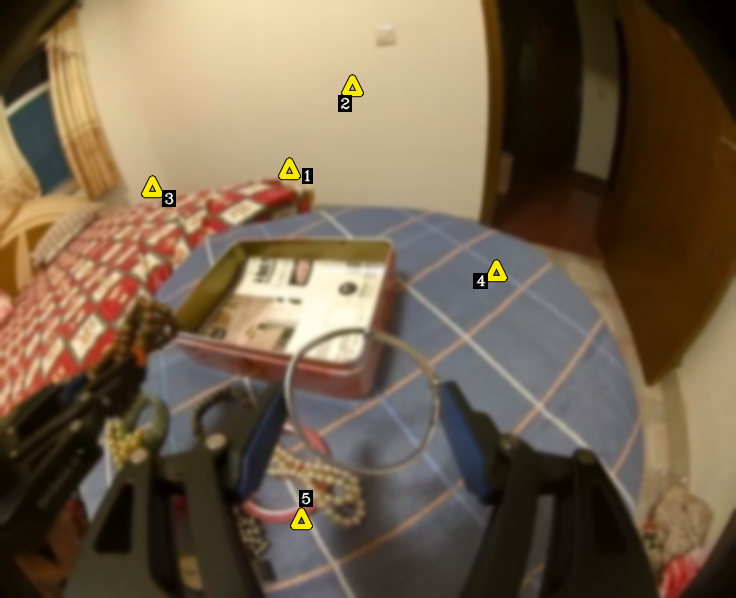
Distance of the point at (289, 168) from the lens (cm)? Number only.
143.6
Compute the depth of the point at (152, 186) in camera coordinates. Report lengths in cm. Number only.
169.1
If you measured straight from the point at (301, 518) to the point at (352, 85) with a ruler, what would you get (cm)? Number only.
147.0
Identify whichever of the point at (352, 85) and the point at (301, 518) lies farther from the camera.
point at (352, 85)
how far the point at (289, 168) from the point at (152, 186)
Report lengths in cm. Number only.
136.1
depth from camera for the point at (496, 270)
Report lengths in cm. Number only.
28.0
